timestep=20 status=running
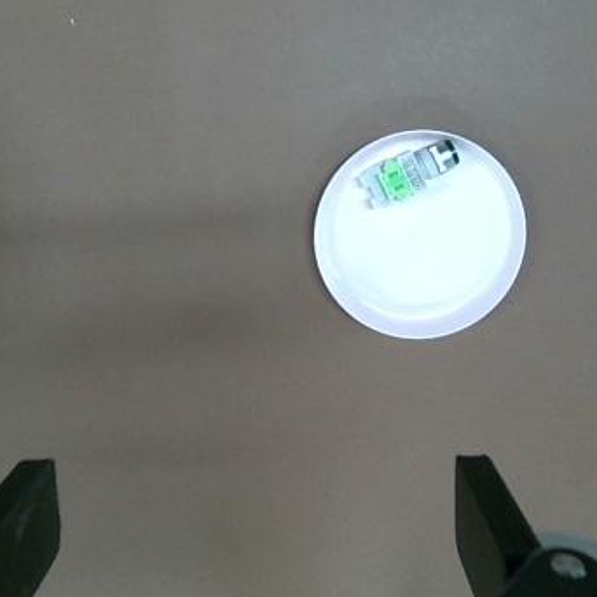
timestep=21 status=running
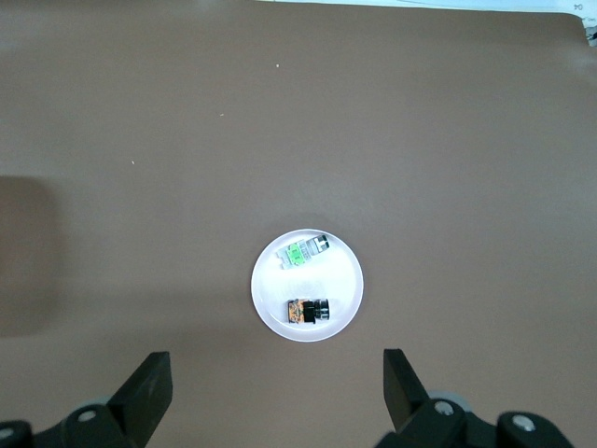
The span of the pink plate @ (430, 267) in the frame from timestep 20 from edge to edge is 18.6cm.
